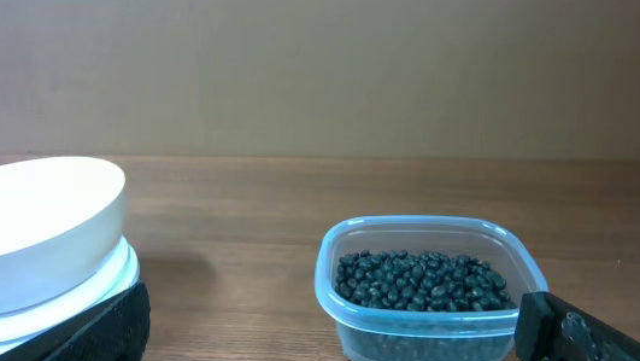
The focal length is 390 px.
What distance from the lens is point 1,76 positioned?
622 millimetres

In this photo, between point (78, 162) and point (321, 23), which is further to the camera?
point (321, 23)

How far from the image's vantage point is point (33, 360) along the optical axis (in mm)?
65

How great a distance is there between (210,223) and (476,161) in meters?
0.415

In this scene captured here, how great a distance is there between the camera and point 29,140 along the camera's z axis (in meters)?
0.671

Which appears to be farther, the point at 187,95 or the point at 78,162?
the point at 187,95

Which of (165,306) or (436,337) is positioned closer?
(436,337)

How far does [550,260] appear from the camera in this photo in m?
0.397

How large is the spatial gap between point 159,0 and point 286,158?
292mm

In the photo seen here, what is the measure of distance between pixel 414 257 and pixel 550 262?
17.8cm

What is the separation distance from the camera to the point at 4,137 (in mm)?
672

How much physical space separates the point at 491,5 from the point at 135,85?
1.763ft

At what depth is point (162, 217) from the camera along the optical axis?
0.490 metres

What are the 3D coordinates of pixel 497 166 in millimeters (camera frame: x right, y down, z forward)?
(279, -23, 599)

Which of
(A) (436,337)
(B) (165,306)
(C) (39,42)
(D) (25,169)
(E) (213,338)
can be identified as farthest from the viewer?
(C) (39,42)

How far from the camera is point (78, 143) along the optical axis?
26.25 inches

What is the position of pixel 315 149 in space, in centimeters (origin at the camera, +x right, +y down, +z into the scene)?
(-0.7, -5.2, 63.8)

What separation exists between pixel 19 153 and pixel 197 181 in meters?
0.350

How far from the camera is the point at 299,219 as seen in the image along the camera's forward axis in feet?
1.578

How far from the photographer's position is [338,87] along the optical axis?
0.588 metres

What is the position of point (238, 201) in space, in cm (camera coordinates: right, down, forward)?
(-10.7, 2.7, 52.4)

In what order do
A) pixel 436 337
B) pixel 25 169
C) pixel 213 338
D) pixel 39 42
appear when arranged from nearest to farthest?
pixel 436 337 → pixel 213 338 → pixel 25 169 → pixel 39 42

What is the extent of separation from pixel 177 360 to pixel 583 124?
0.631 metres
